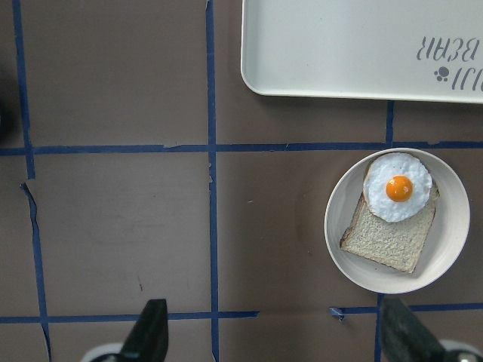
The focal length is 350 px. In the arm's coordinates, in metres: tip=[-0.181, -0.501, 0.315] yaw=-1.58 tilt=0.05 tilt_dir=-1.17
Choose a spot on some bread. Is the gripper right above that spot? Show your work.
Bread: pixel (393, 244)
Spot straight below the gripper: (243, 203)
Error right in the picture ≈ 0.202 m
Error up in the picture ≈ -0.059 m
Picture right, in the arm's axes = (cos(yaw), sin(yaw)) = (cos(-1.58), sin(-1.58)) = (-0.009, -1.000)
Picture up, in the arm's axes = (-sin(yaw), cos(yaw)) = (1.000, -0.009)
Move = error right × picture right + error up × picture up = 0.202 × (-0.009, -1.000) + (-0.059) × (1.000, -0.009) = (-0.061, -0.201) m
New position = tip + move = (-0.181, -0.501) + (-0.061, -0.201) = (-0.242, -0.702) m
Length of the move = √((-0.061)² + (-0.201)²) = 0.210 m
Lined up (within 0.02 m)? 0.210 ≥ 0.02, so no
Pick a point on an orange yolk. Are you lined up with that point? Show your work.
Orange yolk: pixel (398, 188)
Spot straight below the gripper: (243, 203)
Error right in the picture ≈ 0.196 m
Error up in the picture ≈ 0.020 m
Picture right, in the arm's axes = (cos(yaw), sin(yaw)) = (cos(-1.58), sin(-1.58)) = (-0.009, -1.000)
Picture up, in the arm's axes = (-sin(yaw), cos(yaw)) = (1.000, -0.009)
Move = error right × picture right + error up × picture up = 0.196 × (-0.009, -1.000) + 0.020 × (1.000, -0.009) = (0.018, -0.196) m
New position = tip + move = (-0.181, -0.501) + (0.018, -0.196) = (-0.163, -0.697) m
Length of the move = √(0.018² + (-0.196)²) = 0.197 m
Lined up (within 0.02 m)? 0.197 ≥ 0.02, so no
